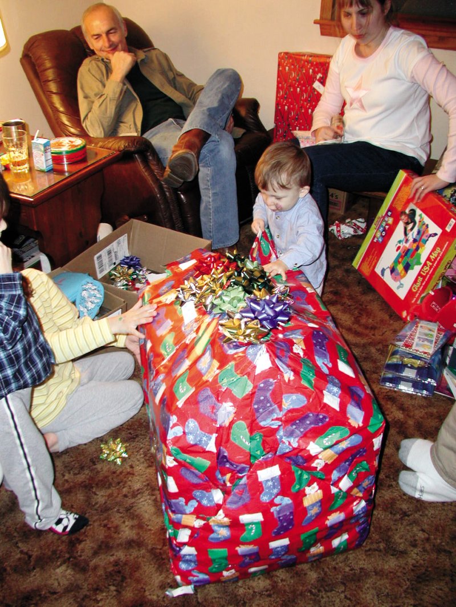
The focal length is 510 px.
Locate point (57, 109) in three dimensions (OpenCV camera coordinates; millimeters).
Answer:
(-839, -959, 2531)

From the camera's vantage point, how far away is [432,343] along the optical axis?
188 cm

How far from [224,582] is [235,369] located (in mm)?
609

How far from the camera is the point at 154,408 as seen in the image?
127 centimetres

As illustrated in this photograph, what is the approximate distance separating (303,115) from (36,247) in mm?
1684

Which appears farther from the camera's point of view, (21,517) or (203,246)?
(203,246)

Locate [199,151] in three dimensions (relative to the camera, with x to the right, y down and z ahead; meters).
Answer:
(-0.13, -0.69, 2.31)

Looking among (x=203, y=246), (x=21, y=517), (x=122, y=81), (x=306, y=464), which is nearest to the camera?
(x=306, y=464)

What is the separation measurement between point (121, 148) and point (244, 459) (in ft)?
5.37

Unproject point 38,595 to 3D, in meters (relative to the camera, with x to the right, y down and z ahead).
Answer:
(-0.48, 0.74, 1.30)

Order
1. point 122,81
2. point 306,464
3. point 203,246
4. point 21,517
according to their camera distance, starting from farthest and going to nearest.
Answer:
point 122,81
point 203,246
point 21,517
point 306,464

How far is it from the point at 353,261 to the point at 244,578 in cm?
162

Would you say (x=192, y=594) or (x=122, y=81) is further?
(x=122, y=81)

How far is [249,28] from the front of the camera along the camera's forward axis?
3111 millimetres

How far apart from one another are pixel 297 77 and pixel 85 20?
46.6 inches

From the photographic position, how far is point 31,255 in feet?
7.29

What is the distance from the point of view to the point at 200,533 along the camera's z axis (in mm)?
1175

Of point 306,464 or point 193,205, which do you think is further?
point 193,205

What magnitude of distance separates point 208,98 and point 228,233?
2.18ft

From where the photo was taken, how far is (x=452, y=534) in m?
1.43

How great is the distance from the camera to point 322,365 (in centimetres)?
117

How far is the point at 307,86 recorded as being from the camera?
292 cm

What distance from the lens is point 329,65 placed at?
2.78m
